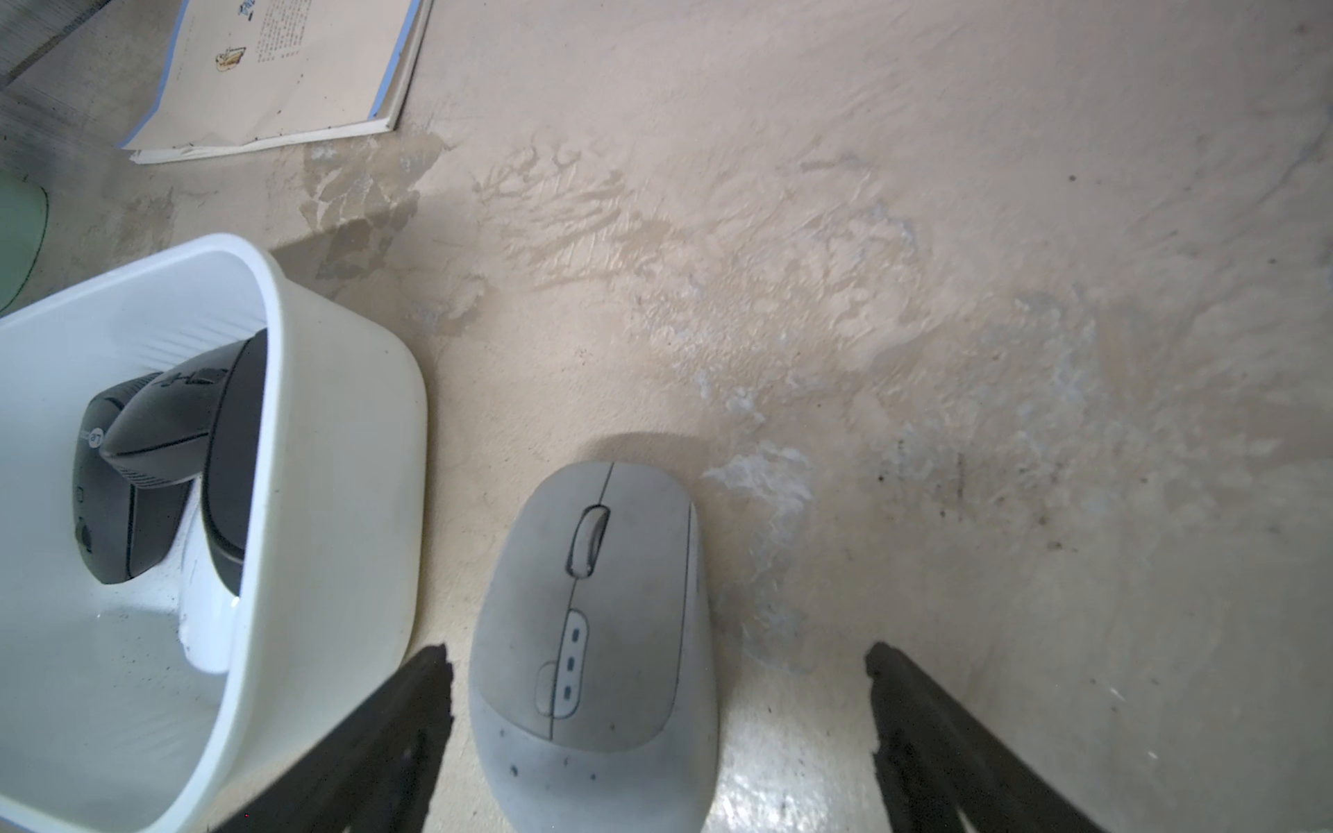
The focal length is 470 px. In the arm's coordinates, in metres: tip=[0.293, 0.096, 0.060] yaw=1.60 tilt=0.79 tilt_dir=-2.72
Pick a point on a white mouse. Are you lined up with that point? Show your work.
White mouse: at (590, 672)
Spot straight below the gripper: (694, 655)
Offset right in the image ~ -0.024 m
Offset up in the image ~ -0.003 m
Image right, in the arm's axes = (cos(yaw), sin(yaw)) = (cos(1.60), sin(1.60)) = (-0.029, 1.000)
Image up, in the arm's axes = (-sin(yaw), cos(yaw)) = (-1.000, -0.029)
Move = offset right * image right + offset up * image up = -0.024 * (-0.029, 1.000) + (-0.003) * (-1.000, -0.029) = (0.004, -0.024) m
Target = tip + move = (0.293, 0.096) + (0.004, -0.024) = (0.297, 0.072) m
Length of the move = sqrt(0.004**2 + (-0.024)**2) = 0.024 m
Lined up (within 0.02 m)? 0.024 >= 0.02, so no
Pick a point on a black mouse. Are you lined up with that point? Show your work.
Black mouse: at (127, 518)
Spot straight below the gripper: (694, 655)
Offset right in the image ~ -0.291 m
Offset up in the image ~ 0.033 m
Image right, in the arm's axes = (cos(yaw), sin(yaw)) = (cos(1.60), sin(1.60)) = (-0.029, 1.000)
Image up, in the arm's axes = (-sin(yaw), cos(yaw)) = (-1.000, -0.029)
Move = offset right * image right + offset up * image up = -0.291 * (-0.029, 1.000) + 0.033 * (-1.000, -0.029) = (-0.025, -0.292) m
Target = tip + move = (0.293, 0.096) + (-0.025, -0.292) = (0.268, -0.196) m
Length of the move = sqrt((-0.025)**2 + (-0.292)**2) = 0.293 m
Lined up (within 0.02 m)? 0.293 >= 0.02, so no
